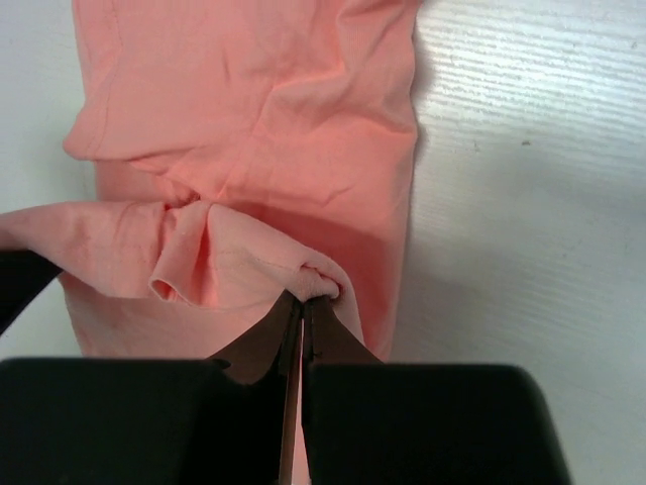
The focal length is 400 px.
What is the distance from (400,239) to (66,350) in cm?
34.3

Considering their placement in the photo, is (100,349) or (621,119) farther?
(100,349)

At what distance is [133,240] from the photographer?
7.53 inches

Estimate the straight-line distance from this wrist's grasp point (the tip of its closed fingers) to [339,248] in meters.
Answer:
0.049

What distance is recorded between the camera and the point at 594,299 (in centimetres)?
16.6

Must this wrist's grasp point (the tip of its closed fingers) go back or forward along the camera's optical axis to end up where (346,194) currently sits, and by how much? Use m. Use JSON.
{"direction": "forward", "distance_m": 0.035}

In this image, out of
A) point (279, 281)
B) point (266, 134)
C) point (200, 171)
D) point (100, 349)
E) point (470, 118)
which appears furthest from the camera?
point (100, 349)

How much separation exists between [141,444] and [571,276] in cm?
18.3

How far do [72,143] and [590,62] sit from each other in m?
0.256

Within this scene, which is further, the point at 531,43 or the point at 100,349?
the point at 100,349

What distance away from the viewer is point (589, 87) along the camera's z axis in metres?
0.149

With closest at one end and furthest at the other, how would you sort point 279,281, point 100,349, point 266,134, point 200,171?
point 279,281 → point 266,134 → point 200,171 → point 100,349

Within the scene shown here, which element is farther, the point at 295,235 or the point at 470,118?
the point at 295,235

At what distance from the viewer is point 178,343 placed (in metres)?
0.241

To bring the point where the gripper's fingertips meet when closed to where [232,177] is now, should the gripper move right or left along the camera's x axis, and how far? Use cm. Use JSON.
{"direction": "left", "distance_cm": 4.1}

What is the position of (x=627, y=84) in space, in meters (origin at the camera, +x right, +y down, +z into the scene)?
(0.112, -0.061, 0.144)

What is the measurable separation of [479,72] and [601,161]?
6.0 cm

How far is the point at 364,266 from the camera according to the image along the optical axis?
0.191 meters

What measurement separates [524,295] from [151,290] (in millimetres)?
174

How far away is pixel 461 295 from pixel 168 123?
17.4 cm

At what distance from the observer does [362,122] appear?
6.85 inches

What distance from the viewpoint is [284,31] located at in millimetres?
169

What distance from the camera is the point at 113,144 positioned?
216 millimetres

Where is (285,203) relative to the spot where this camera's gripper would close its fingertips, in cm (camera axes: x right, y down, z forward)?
(-1.3, -3.9, 4.9)

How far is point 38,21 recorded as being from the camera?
27.0 cm

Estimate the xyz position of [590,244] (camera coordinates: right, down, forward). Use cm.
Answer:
(11.1, -0.2, 16.2)

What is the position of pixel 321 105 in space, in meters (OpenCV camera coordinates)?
(-0.001, -0.063, 0.174)
